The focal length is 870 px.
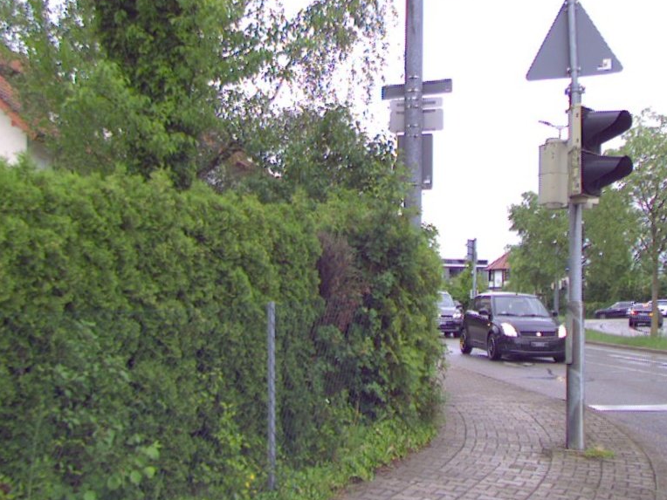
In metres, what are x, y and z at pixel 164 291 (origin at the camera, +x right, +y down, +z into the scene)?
(-1.04, 0.25, 5.26)

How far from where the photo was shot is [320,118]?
13.4 metres

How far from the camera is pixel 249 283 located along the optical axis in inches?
228

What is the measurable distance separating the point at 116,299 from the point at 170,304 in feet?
1.41

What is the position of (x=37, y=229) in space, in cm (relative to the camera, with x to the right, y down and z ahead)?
(-154, -10, 444)

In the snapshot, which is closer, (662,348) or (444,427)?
(444,427)

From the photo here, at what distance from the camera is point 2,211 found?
14.0ft

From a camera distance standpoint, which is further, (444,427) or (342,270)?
(444,427)

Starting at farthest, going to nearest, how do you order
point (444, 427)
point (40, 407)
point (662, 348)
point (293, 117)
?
point (662, 348) → point (293, 117) → point (444, 427) → point (40, 407)

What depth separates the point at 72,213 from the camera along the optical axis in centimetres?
473

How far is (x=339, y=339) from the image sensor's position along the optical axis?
6.91m

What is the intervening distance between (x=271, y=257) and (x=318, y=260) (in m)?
0.82

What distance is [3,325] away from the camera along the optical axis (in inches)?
165

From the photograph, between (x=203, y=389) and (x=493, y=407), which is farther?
(x=493, y=407)

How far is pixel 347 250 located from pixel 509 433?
2533mm

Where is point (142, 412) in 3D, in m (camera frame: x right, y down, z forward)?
(-1.14, 0.93, 5.06)

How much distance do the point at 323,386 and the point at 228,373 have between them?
1.27m

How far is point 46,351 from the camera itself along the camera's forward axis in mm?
4434

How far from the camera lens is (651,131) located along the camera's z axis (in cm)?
2544

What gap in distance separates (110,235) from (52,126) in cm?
365

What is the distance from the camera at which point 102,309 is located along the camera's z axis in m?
4.81

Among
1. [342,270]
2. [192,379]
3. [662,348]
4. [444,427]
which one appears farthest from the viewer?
[662,348]

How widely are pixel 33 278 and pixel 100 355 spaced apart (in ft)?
2.18
